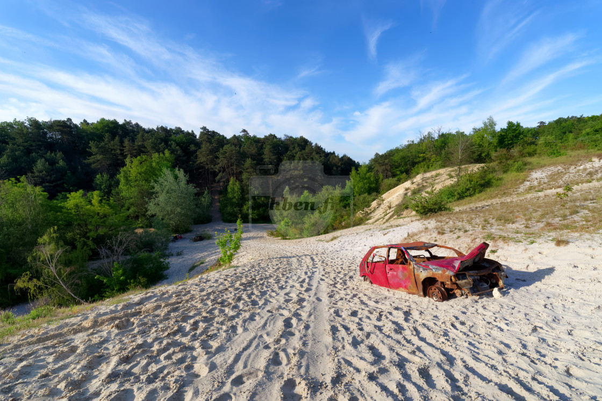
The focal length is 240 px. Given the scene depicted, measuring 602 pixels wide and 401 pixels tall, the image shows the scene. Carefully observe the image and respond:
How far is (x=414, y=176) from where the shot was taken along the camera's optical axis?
3388 centimetres

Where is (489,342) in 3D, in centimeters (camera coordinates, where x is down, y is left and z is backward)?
(217, -288, -365)

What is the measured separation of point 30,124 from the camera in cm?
4747

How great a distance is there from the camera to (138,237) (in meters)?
21.4

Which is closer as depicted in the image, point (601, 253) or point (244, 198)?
point (601, 253)

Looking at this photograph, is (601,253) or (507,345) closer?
(507,345)

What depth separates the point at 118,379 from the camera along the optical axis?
2.89 meters

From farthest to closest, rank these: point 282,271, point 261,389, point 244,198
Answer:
point 244,198 → point 282,271 → point 261,389

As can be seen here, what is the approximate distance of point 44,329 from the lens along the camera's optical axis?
4469 millimetres

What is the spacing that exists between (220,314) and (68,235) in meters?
22.0

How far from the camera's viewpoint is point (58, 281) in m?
11.8

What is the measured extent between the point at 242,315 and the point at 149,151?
5344 cm

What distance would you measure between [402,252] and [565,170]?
972 inches

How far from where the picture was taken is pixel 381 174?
5466cm

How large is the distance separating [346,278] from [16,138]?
218 feet

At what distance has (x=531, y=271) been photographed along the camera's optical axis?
265 inches

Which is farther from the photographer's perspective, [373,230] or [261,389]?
[373,230]

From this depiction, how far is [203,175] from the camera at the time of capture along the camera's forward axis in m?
53.8

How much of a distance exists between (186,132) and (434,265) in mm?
76132

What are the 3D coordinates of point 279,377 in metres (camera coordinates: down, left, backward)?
(2.17, 0.27, -2.93)

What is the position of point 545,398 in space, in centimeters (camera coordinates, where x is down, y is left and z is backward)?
(203, -251, -246)

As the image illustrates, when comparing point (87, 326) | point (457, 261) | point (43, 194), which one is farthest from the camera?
point (43, 194)

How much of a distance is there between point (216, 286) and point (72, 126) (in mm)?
69493
